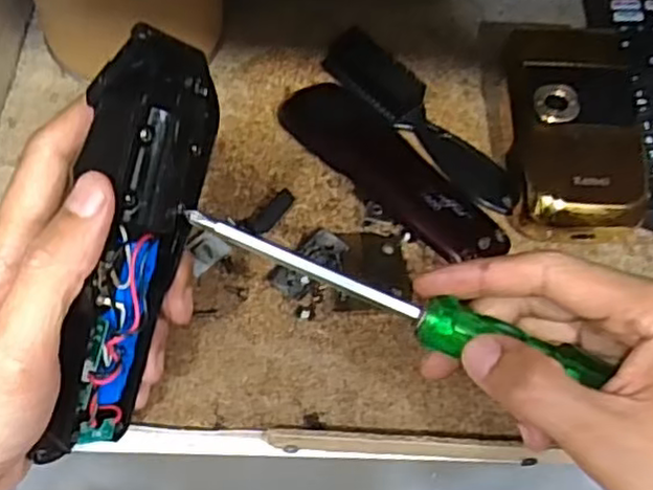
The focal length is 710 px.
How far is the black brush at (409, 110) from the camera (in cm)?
38.7
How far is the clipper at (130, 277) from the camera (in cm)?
27.6
